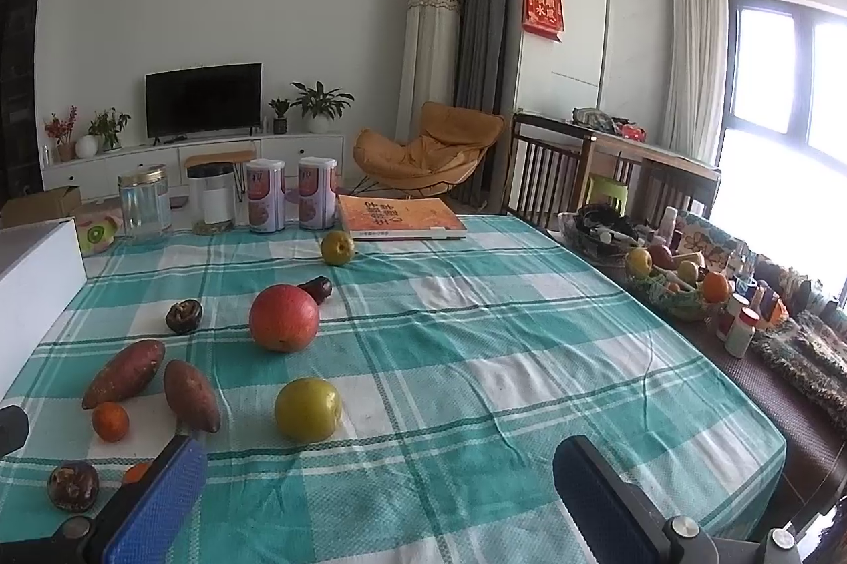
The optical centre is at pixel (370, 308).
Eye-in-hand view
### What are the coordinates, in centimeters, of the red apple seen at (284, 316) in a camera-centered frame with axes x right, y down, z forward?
[-8.4, -0.3, 36.1]

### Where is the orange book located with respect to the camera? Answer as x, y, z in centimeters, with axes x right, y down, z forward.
[-2.1, -17.3, 67.9]

